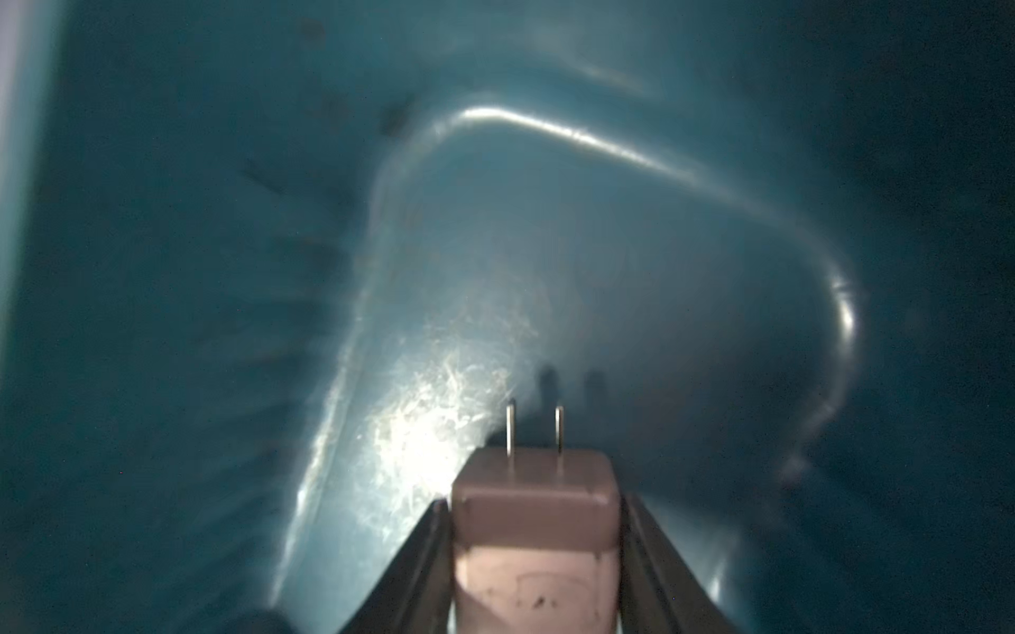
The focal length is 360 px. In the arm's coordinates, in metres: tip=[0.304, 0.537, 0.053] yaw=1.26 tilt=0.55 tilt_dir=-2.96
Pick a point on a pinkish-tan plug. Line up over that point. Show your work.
Pinkish-tan plug: at (534, 548)
Going straight down, the gripper lands at: (532, 524)
Offset right in the image ≈ 0.005 m
Offset up in the image ≈ 0.004 m
Image right, in the arm's axes = (cos(yaw), sin(yaw)) = (cos(1.26), sin(1.26)) = (0.306, 0.952)
Image up, in the arm's axes = (-sin(yaw), cos(yaw)) = (-0.952, 0.306)
Move = offset right × image right + offset up × image up = 0.005 × (0.306, 0.952) + 0.004 × (-0.952, 0.306) = (-0.002, 0.006) m
Target = tip + move = (0.304, 0.537) + (-0.002, 0.006) = (0.302, 0.543) m
Distance to move = √((-0.002)² + 0.006²) = 0.006 m
Lined up already (within 0.02 m)? 0.006 < 0.02, so yes
